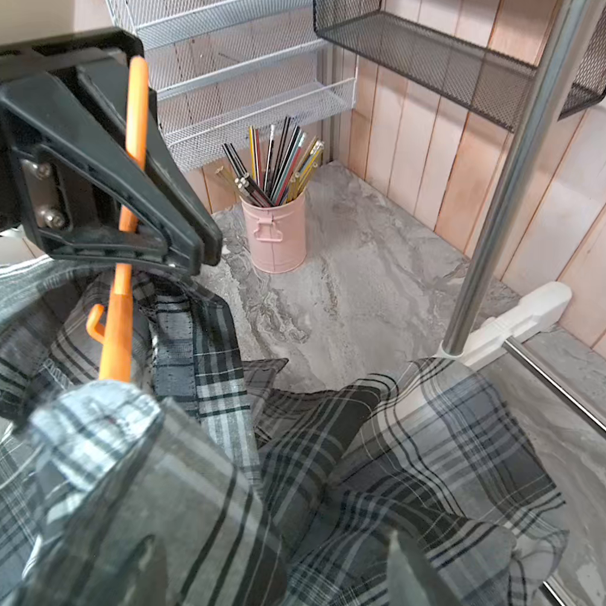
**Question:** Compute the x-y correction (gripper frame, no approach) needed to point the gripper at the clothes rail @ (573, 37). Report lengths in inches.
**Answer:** 7 inches to the right, then 5 inches up

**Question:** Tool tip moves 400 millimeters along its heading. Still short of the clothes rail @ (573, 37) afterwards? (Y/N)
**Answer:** N

